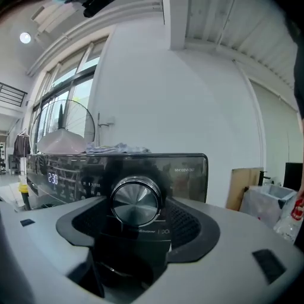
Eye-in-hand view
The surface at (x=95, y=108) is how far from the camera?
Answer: 90.4 centimeters
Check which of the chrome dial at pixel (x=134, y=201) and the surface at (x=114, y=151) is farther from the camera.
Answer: the surface at (x=114, y=151)
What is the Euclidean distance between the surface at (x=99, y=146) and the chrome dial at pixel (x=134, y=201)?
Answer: 93.8 centimeters
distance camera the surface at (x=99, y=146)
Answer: 85.8 centimeters
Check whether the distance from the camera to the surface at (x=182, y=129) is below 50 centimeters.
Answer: no
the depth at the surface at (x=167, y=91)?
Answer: 87.4 centimeters
